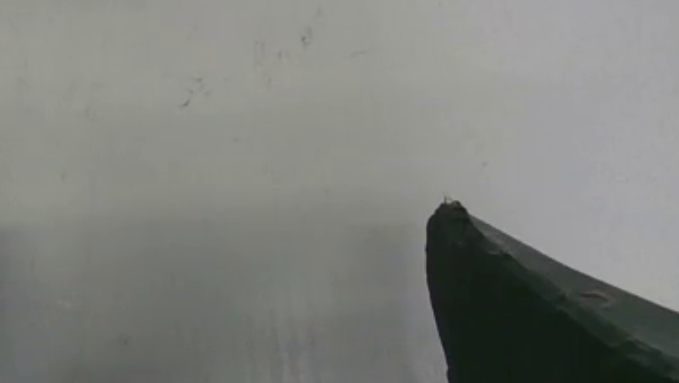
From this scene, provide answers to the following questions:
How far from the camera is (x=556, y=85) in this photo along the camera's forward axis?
0.190m

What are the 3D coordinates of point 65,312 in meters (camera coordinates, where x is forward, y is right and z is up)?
(0.158, -0.058, -0.025)

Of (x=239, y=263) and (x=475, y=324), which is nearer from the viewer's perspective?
(x=475, y=324)

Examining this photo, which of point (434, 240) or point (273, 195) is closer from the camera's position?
point (434, 240)

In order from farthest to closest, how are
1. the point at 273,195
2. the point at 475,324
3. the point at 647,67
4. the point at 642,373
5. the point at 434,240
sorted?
the point at 647,67, the point at 273,195, the point at 434,240, the point at 475,324, the point at 642,373

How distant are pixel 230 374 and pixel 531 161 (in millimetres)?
82

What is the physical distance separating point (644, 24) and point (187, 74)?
0.362 feet

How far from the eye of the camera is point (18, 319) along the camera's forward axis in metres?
0.156

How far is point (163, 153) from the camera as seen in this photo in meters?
0.169

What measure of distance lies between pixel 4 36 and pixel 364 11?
86 mm

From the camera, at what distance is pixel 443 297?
5.71 inches

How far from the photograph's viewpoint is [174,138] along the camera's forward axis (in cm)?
17.1

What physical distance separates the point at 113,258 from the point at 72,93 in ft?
0.129

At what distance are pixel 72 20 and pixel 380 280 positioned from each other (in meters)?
0.092

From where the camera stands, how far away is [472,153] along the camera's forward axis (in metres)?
0.182

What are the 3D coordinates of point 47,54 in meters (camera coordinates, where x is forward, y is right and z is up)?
(0.169, -0.068, 0.032)

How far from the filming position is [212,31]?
17.8 cm

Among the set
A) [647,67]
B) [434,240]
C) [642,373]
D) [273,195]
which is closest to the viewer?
[642,373]

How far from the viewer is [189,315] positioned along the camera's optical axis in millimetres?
162

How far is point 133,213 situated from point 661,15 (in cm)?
13.5

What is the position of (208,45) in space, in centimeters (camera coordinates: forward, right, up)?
(17.7, -3.1, 3.5)

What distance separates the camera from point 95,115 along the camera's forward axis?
0.168 metres

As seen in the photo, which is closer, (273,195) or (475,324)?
(475,324)
